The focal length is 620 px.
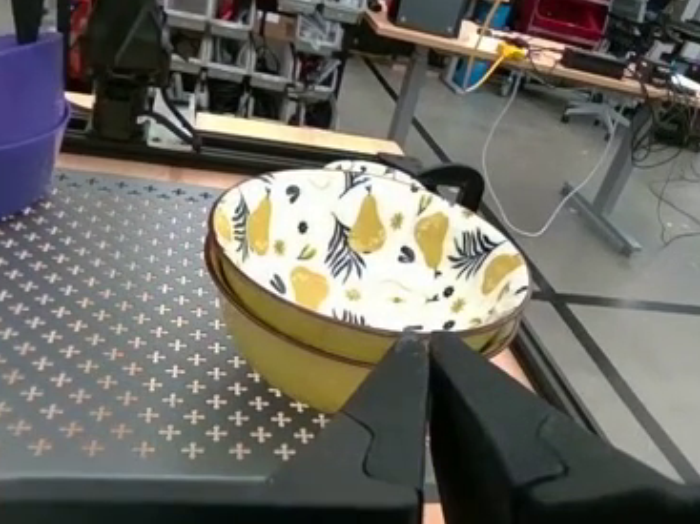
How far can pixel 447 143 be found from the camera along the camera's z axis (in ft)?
11.78

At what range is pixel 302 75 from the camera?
230.9cm

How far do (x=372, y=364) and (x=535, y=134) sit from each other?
14.390 feet

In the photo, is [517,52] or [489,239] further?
[517,52]

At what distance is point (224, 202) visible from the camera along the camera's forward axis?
22.8cm

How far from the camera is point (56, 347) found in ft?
0.80

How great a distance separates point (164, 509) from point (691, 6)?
19.540ft

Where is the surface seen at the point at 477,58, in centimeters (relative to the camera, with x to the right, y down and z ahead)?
(48.2, -77.0, 231.6)

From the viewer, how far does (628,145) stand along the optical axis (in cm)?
295.1

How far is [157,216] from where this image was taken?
0.34m

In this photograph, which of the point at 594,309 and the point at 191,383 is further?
the point at 594,309

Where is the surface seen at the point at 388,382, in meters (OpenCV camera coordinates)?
(0.005, 0.016, 0.083)

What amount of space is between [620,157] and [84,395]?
316.7cm

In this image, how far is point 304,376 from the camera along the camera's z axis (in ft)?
0.66

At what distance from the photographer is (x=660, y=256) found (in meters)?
3.00

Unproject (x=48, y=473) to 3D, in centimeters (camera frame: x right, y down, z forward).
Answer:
(-9.6, 6.8, 19.8)

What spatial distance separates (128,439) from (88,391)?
2.7 cm

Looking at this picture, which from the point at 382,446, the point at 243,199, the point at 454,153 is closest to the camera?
the point at 382,446

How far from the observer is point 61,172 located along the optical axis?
1.162 feet

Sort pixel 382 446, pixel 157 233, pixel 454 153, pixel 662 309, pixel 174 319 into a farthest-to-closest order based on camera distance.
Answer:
pixel 454 153 > pixel 662 309 > pixel 157 233 > pixel 174 319 > pixel 382 446

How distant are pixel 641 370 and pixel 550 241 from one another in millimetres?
904

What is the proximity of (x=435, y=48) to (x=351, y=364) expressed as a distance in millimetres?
2281

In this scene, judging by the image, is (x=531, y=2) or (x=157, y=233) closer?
(x=157, y=233)
